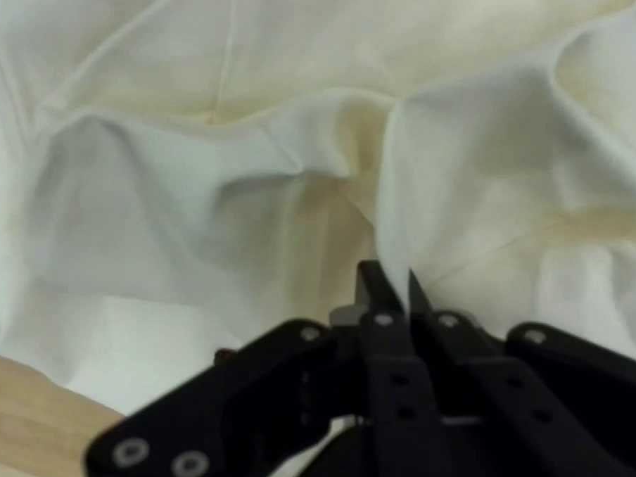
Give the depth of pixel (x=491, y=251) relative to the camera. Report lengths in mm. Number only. 190
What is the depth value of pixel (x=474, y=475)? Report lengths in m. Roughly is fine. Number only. 0.08
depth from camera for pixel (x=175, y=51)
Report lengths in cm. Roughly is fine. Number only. 19
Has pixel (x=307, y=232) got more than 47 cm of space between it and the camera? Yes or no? No
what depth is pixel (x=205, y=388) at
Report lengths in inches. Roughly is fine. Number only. 4
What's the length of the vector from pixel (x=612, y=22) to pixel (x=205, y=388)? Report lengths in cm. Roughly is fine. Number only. 17
